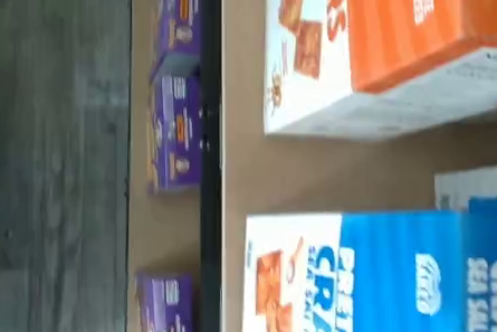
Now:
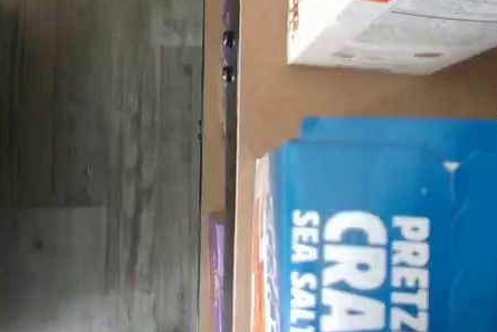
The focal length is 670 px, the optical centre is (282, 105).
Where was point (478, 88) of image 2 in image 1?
[419, 152]
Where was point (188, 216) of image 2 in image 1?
[113, 276]
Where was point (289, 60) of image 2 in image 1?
[267, 131]
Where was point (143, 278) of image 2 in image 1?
out of view
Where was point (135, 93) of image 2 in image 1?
[59, 154]
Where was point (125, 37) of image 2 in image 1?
[48, 99]
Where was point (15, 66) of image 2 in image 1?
out of view
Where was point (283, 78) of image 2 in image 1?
[262, 147]
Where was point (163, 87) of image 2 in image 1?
[87, 148]
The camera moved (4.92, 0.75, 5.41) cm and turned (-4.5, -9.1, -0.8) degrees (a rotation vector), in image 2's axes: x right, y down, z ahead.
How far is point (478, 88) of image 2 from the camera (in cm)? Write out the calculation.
In image 1: (419, 152)
Lens distortion: small
Without the rotation = (419, 152) rotated by (4.5, 9.1, 0.8) degrees = (534, 103)
Disparity in x = 534 - 478 = 56 px
Pixels from centre = 534 - 282 = 252 px
Depth = (focal length * move right - pixels from centre * move ahead) / disparity = (670 * 4.92 - 252 * 5.41) / 56 = (3296.4 - 1363.32) / 56 = 1933.08 / 56 = 34.5 cm
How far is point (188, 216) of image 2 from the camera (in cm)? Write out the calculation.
In image 1: (113, 276)
Lens distortion: small
Without the rotation = (113, 276) rotated by (4.5, 9.1, 0.8) degrees = (223, 216)
Disparity in x = 223 - 188 = 35 px
Pixels from centre = 223 - 282 = -59 px
Depth = (focal length * move right - pixels from centre * move ahead) / disparity = (670 * 4.92 - (-59) * 5.41) / 35 = (3296.4 - (-319.19)) / 35 = 3615.59 / 35 = 103.3 cm
